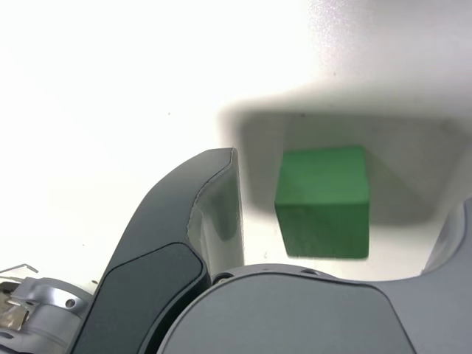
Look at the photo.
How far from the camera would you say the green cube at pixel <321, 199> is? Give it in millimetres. roughly 124 millimetres
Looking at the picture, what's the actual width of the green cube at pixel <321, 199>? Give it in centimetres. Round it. roughly 4 centimetres
